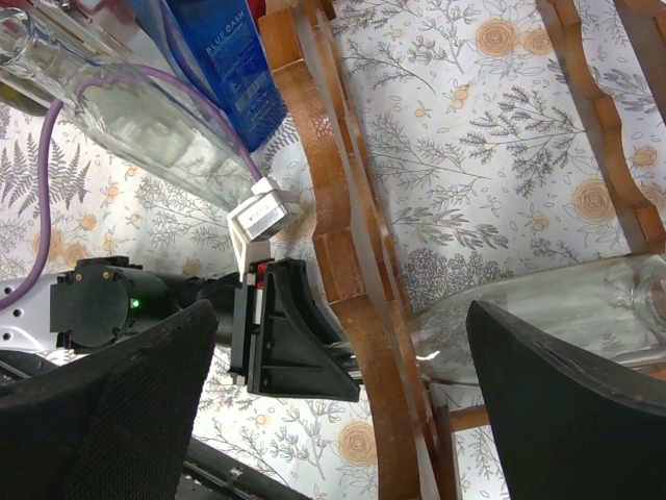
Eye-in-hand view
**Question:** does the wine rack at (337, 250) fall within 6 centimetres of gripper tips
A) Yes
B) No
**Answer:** A

